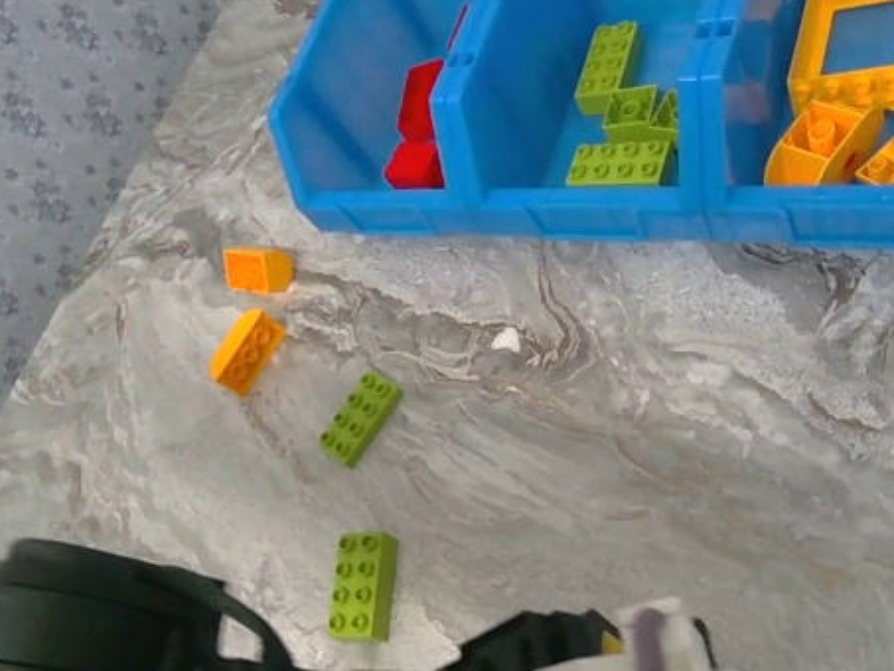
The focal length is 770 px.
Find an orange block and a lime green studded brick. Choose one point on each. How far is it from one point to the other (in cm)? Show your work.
Orange block: at (255, 336), depth ≈ 58.5 cm
Lime green studded brick: at (366, 553), depth ≈ 46.7 cm
Gap in the image plane ≈ 17.6 cm
Depth gap = 58.5 - 46.7 = 11.8 cm
Total distance = √(gap in the image plane² + depth gap²) = √(17.6² + 11.8²) = 21.2 cm
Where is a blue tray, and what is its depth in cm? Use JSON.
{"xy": [717, 16], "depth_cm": 38.5}
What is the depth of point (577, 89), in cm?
53.5
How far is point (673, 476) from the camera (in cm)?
41.8
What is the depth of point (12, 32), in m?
0.752
